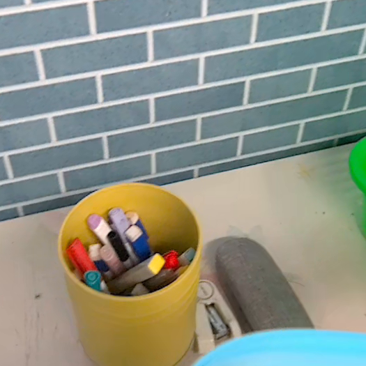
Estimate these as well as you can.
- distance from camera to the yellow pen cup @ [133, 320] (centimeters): 35.7
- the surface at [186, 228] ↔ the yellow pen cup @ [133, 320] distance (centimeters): 9.2
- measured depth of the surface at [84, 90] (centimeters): 52.8
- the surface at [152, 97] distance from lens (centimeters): 56.9
